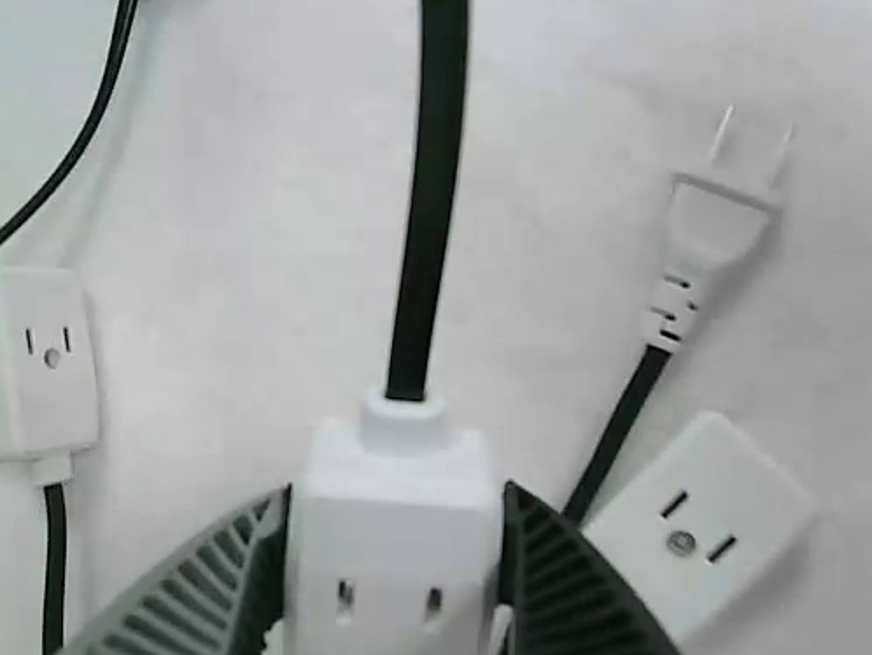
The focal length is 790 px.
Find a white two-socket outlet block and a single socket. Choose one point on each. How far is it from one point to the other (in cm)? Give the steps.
White two-socket outlet block: at (391, 605), depth ≈ 11.0 cm
Single socket: at (34, 365), depth ≈ 18.5 cm
Offset across the image ≈ 8.5 cm
Depth offset = 18.5 - 11.0 = 7.5 cm
Total distance = √(offset across the image² + depth offset²) = √(8.5² + 7.5²) = 11.3 cm
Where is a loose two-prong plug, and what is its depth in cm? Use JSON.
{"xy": [720, 216], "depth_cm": 15.8}
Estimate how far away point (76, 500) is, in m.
0.198
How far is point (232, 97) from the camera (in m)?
0.181
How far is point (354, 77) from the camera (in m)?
0.174
